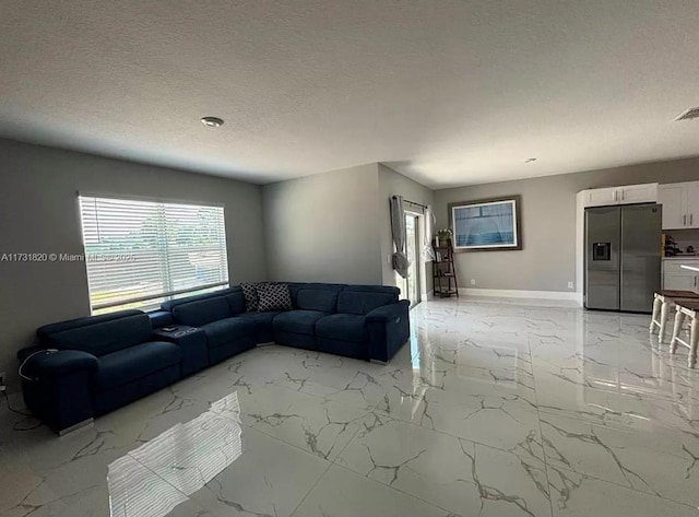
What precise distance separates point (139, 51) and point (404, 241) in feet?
12.9

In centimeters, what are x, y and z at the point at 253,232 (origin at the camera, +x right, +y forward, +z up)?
(-173, 531, 47)

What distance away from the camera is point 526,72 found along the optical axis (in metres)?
2.05

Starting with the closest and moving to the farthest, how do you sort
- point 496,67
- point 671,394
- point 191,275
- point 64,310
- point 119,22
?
point 119,22 → point 496,67 → point 671,394 → point 64,310 → point 191,275

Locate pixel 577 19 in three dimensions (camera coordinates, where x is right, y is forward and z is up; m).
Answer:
(1.21, 1.56, 1.27)

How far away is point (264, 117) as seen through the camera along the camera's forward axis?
258 cm

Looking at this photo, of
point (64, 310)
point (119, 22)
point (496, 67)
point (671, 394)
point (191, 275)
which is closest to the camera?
point (119, 22)

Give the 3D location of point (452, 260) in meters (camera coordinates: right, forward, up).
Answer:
(2.40, 6.85, -0.05)

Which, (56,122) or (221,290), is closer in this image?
(56,122)

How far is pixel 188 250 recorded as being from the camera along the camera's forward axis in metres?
4.33

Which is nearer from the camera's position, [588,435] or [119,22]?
[119,22]

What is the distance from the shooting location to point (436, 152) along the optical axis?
3.88 meters

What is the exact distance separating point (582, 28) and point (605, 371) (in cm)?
299

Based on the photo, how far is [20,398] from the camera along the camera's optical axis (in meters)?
2.79

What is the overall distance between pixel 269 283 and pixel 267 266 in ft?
2.31

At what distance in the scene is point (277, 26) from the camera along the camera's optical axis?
60.2 inches

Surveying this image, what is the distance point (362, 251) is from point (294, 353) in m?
1.74

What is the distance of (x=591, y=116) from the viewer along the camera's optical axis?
9.39ft

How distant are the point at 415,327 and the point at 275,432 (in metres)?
2.93

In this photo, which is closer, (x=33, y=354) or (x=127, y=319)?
(x=33, y=354)

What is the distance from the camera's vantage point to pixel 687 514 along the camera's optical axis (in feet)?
4.71

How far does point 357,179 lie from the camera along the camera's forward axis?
14.4 ft

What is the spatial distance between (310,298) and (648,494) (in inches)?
148
